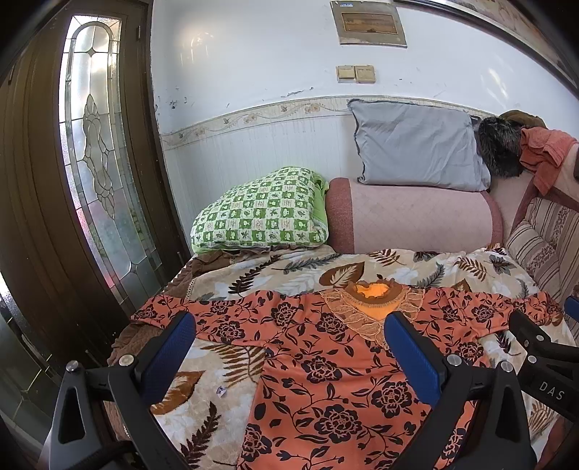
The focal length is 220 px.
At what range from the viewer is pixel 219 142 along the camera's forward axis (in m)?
1.001

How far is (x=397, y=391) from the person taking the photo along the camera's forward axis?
0.977 ft

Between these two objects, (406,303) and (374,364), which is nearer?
(374,364)

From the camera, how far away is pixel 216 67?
800 millimetres

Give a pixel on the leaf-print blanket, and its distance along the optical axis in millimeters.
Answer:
[224,368], 395 millimeters

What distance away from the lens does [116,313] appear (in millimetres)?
732

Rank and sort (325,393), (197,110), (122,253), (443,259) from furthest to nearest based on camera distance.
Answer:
(197,110) → (122,253) → (443,259) → (325,393)

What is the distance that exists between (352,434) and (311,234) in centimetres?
57.5

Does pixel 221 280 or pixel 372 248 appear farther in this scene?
pixel 372 248

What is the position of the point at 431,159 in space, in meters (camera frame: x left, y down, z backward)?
(-0.574, -0.359, -0.706)

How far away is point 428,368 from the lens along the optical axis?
6.3cm

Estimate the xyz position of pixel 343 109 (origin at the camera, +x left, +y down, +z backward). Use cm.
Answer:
(-24.1, -61.5, -81.5)

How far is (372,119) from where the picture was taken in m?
0.730

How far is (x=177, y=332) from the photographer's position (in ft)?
0.291

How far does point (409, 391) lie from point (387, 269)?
40.7 centimetres

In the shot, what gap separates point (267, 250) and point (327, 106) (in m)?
0.687

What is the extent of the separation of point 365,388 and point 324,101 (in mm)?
1028

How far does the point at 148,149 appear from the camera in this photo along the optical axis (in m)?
0.891
